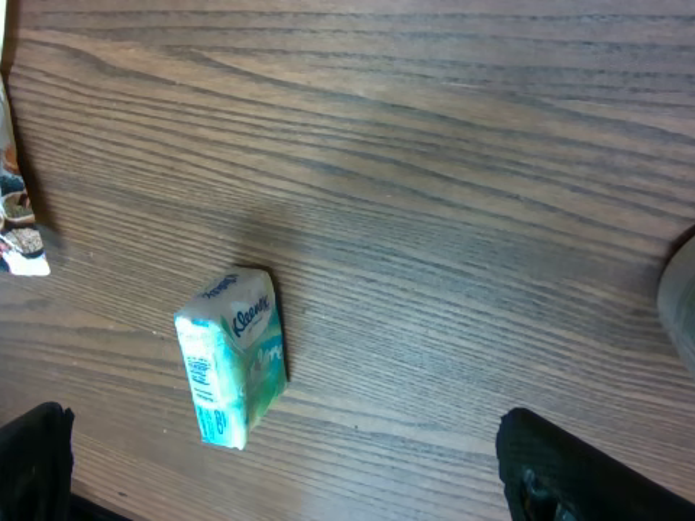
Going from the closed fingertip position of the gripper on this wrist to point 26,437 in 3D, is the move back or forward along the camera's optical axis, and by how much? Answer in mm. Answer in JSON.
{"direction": "back", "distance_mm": 21}

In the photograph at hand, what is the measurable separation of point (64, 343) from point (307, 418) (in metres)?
0.178

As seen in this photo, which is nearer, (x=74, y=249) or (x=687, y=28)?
(x=687, y=28)

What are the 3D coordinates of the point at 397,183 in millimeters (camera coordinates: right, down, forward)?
(20, -32, 200)

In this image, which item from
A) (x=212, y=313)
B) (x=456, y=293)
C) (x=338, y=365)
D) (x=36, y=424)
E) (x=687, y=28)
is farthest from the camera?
(x=338, y=365)

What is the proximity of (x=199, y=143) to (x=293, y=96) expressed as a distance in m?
0.053

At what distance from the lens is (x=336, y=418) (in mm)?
264

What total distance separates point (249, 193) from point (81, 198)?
105 mm

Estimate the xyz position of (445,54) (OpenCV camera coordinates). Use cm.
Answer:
(3.5, -7.5, 17.5)

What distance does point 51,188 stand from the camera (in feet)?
0.815

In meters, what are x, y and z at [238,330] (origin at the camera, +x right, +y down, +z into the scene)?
(-0.048, 0.031, 0.203)

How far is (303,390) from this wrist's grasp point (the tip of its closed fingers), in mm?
172

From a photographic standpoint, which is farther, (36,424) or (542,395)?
(542,395)

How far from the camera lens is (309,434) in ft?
0.902

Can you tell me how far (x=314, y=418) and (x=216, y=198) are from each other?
0.448ft

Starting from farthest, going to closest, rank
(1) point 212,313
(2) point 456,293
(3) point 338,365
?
(3) point 338,365 → (2) point 456,293 → (1) point 212,313

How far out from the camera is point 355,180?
20.4 centimetres

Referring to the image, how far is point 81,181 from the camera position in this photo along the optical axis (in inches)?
9.49

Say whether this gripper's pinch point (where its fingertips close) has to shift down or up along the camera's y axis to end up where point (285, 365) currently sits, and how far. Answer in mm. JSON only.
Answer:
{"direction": "down", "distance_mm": 24}

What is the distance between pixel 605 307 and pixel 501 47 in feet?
0.363

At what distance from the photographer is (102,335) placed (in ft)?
0.945

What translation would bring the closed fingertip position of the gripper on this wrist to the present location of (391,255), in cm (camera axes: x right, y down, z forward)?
(3.0, -3.7, 12.0)

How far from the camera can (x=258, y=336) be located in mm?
220

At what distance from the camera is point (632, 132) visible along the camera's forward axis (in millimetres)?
172

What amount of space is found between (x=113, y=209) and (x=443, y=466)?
22.6 centimetres

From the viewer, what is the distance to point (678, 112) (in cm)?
16.7

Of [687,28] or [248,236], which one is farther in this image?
[248,236]
